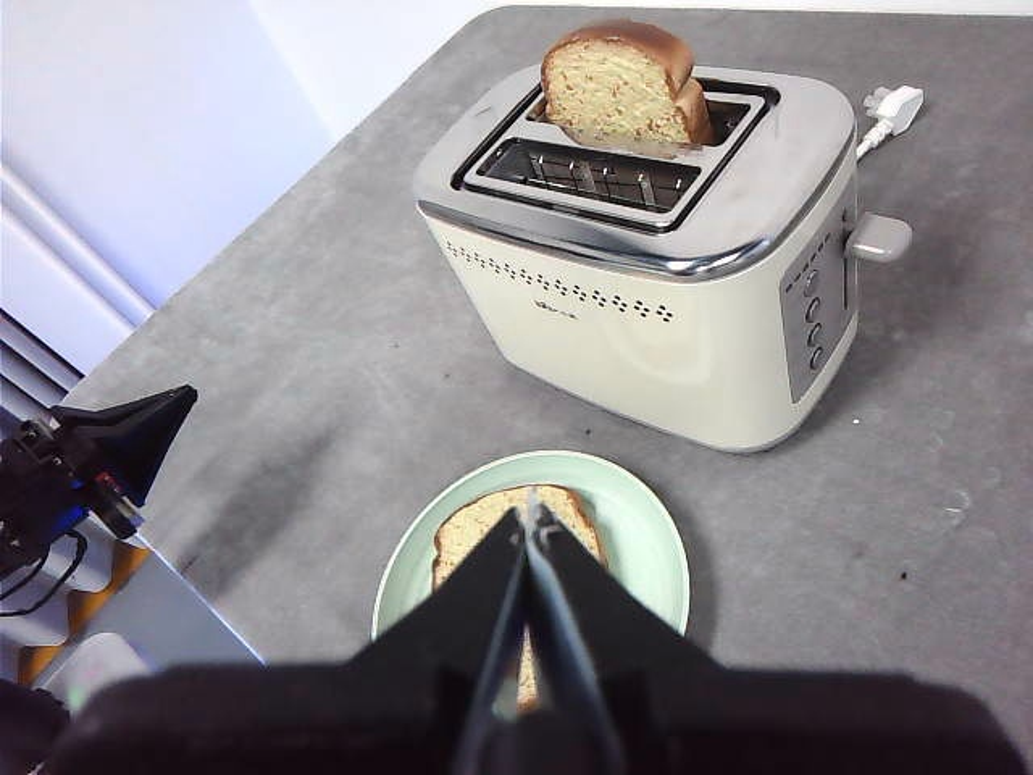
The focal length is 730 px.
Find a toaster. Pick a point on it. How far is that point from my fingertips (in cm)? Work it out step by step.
Where the fingertips would meet: at (528, 526), depth ≈ 13.4 cm
Toaster: at (669, 283), depth ≈ 35.3 cm
Ahead = object depth - fingertip depth = 35.3 - 13.4 = 21.9 cm
Right of the fingertips ≈ 6.8 cm
Down from the fingertips ≈ -7.6 cm
Total distance = sqrt(ahead^2 + right^2 + down^2) = sqrt(21.9^2 + 6.8^2 + (-7.6)^2) = 24.2 cm
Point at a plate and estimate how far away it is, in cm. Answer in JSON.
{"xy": [636, 532], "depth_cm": 46.0}
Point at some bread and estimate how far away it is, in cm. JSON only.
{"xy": [615, 76], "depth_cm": 41.2}
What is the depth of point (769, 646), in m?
0.399
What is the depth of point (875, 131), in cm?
59.4
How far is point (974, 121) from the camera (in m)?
0.583
